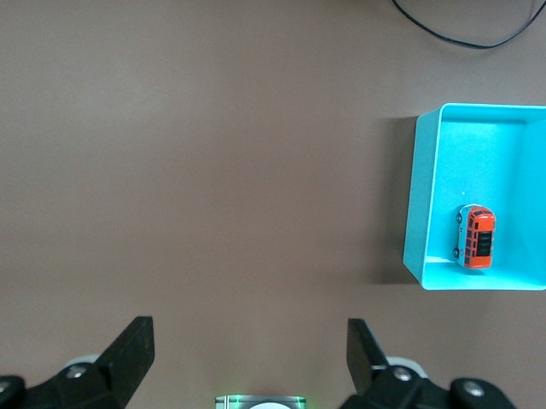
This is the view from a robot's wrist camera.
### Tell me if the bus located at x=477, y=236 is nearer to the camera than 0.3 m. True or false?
false

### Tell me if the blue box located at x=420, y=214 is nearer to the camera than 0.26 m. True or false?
false

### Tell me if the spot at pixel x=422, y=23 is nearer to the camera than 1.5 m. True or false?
true

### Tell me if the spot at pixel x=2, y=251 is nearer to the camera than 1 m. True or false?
true

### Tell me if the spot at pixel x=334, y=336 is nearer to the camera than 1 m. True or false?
true

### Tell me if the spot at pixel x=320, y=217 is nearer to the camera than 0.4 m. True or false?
false

